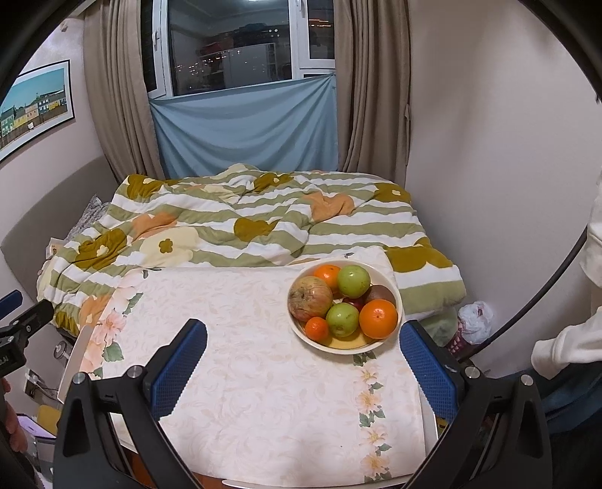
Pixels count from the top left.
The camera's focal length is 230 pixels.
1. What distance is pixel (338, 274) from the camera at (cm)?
I'd estimate 37.7 cm.
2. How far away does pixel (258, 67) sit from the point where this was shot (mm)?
Roughly 1105 mm from the viewpoint.
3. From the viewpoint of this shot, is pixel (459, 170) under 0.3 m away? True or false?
false
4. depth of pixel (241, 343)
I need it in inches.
Somewhere near 14.1 in.
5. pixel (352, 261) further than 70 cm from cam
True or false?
false
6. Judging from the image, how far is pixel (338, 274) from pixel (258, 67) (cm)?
Straight line: 149.9 cm.
